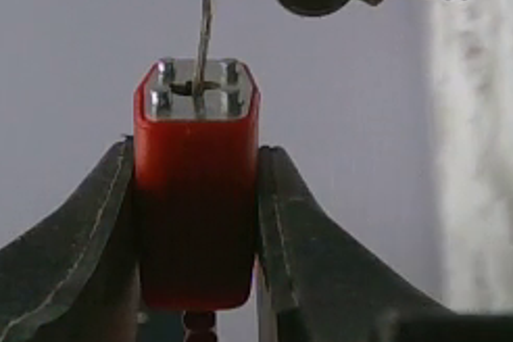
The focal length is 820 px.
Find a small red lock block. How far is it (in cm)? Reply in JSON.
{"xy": [194, 190], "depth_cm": 12.4}
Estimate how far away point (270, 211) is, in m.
0.112
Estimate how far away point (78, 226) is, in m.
0.103
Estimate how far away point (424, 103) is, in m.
0.865
